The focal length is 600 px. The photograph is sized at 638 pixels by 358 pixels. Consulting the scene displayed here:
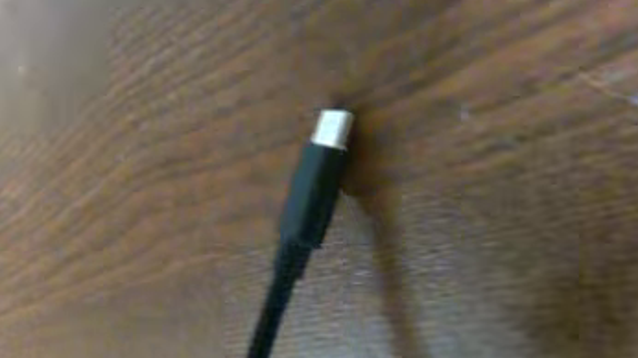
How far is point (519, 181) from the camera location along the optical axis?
0.326 ft

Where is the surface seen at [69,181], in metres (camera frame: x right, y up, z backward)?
(-0.084, -0.001, -0.192)

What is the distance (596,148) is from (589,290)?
0.070 feet

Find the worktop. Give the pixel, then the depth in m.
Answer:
(4,109), 0.214 m

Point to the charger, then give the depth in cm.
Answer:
(312, 192), 11.3 cm

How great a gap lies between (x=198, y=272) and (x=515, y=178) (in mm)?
86

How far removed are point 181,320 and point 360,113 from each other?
0.084m

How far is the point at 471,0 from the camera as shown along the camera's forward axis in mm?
100

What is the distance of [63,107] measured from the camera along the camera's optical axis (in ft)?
0.607

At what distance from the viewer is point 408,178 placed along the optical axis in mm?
111

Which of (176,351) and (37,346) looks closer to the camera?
(176,351)

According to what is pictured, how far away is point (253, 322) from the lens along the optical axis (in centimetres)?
14.4

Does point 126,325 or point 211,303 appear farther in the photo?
point 126,325

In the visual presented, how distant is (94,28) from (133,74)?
0.072 ft

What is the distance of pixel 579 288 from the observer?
3.79 inches

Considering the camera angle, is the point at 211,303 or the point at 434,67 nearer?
the point at 434,67

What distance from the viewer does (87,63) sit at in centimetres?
17.2

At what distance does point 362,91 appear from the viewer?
4.51 inches

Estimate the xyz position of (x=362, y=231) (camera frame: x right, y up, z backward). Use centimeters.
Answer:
(0.8, -1.0, -12.0)
